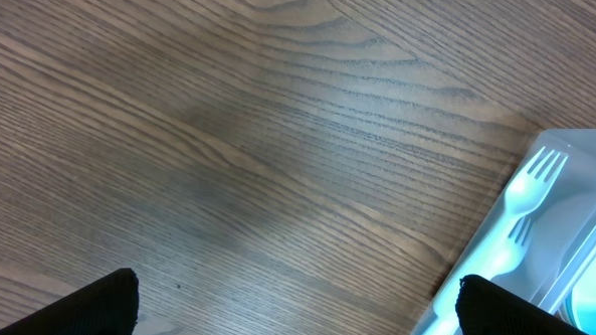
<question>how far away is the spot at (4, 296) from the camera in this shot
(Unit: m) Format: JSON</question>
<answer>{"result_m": 0.261}</answer>
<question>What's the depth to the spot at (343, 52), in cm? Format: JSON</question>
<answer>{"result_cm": 24.1}</answer>
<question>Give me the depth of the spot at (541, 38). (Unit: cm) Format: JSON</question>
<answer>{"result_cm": 24.8}</answer>
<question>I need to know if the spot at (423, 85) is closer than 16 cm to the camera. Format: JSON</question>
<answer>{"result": false}</answer>
